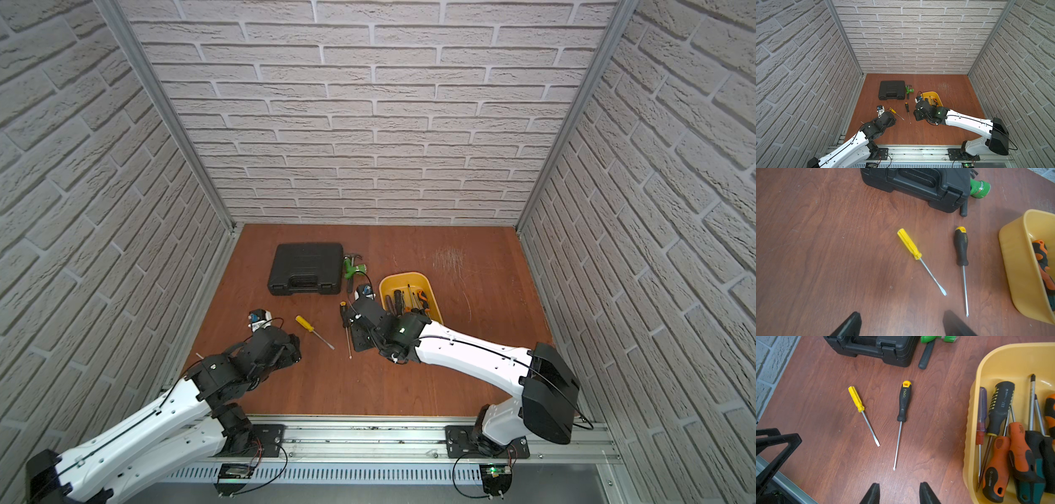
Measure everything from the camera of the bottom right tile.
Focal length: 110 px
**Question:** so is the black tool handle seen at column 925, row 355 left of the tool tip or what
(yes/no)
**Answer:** No

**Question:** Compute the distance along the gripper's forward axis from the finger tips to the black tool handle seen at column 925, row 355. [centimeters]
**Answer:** Approximately 24.2 centimeters

